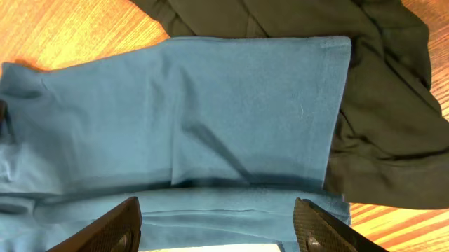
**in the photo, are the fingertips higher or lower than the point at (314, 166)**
Lower.

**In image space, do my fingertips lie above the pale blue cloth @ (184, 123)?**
No.

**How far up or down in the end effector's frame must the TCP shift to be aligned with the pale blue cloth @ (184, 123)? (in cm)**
Down: 5.7cm.

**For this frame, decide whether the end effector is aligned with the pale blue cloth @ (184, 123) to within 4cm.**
no

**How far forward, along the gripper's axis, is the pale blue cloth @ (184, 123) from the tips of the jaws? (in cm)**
Approx. 21.6cm.

